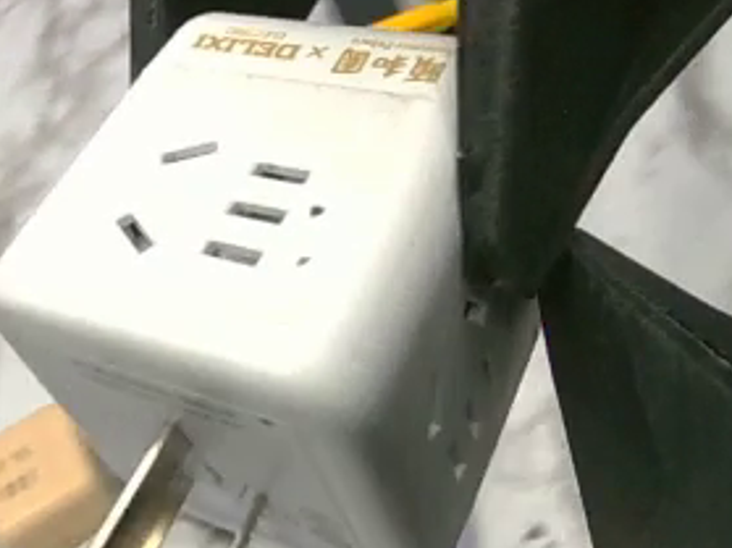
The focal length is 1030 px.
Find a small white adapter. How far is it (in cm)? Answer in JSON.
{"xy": [234, 287], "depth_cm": 12.4}
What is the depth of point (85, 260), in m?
0.131
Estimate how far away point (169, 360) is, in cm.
12.4
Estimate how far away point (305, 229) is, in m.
0.127
